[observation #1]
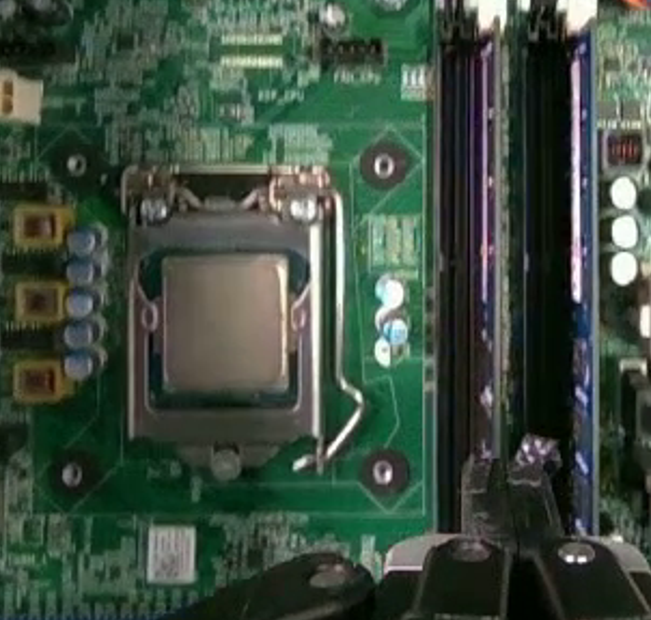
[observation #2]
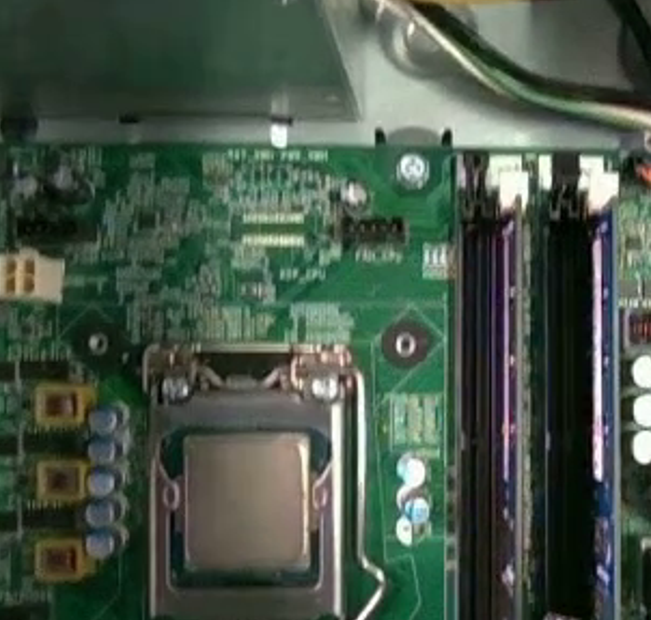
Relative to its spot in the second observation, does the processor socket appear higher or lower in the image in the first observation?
higher

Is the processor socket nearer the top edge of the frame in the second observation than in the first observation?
no

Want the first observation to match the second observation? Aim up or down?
up

